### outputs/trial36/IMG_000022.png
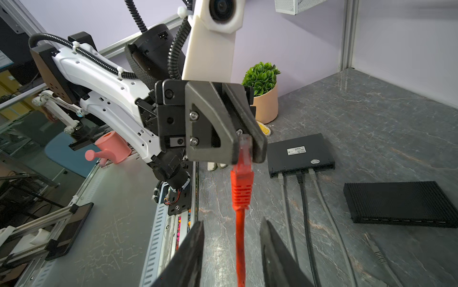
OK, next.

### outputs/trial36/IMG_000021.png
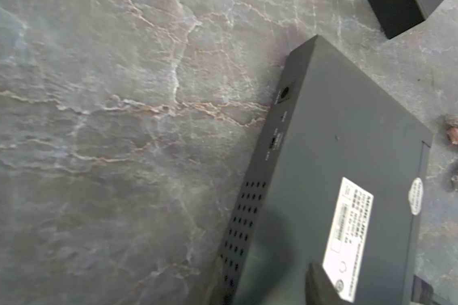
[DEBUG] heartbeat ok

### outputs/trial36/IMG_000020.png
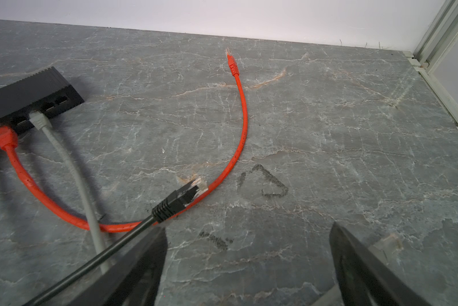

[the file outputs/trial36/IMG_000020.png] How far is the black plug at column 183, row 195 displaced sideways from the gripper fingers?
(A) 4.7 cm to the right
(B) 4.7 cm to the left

(B)

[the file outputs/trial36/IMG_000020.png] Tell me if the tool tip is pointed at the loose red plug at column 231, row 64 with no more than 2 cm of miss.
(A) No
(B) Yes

(A)

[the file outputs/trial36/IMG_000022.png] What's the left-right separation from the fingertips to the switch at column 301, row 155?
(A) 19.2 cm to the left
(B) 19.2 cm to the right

(B)

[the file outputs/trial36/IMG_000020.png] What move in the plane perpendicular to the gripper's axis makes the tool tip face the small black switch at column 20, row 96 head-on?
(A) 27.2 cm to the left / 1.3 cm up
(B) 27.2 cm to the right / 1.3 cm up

(A)

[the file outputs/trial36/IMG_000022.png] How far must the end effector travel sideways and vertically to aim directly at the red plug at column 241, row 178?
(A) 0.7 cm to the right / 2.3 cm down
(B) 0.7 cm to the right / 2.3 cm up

(B)

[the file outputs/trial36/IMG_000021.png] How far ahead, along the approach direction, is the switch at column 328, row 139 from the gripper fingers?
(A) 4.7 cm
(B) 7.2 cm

(A)

